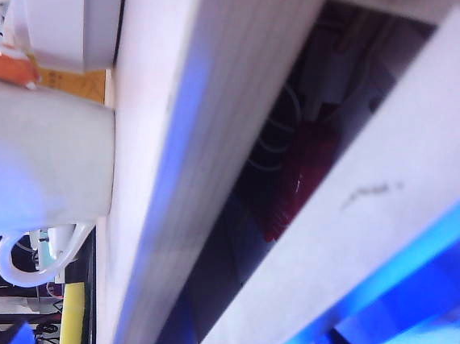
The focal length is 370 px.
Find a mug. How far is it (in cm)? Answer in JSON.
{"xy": [34, 158], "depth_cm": 20.7}
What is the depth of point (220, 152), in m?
0.09
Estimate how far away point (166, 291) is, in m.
0.15
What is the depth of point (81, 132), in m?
0.22
